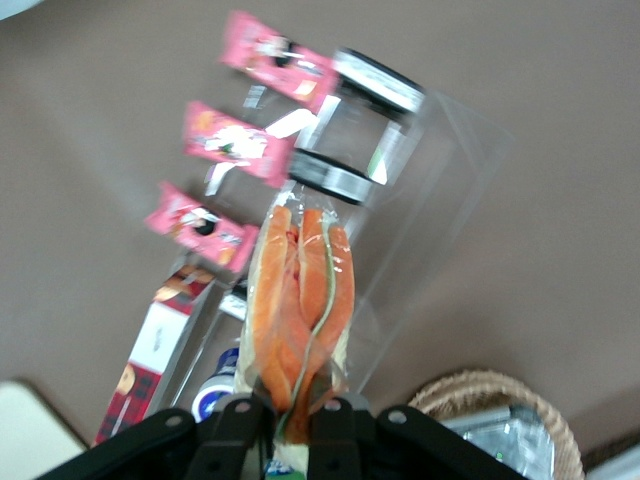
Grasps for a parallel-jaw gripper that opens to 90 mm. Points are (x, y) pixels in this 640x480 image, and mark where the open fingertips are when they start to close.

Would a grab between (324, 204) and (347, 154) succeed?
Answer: Yes

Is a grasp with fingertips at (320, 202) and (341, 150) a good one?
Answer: Yes

